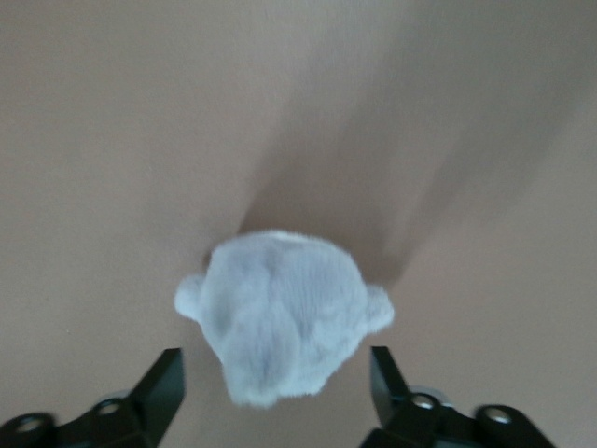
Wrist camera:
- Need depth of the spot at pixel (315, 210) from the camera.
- 21.7 cm
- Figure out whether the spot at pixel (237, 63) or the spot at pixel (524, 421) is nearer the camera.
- the spot at pixel (524, 421)
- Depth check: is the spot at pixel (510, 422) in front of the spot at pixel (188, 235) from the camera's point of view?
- yes
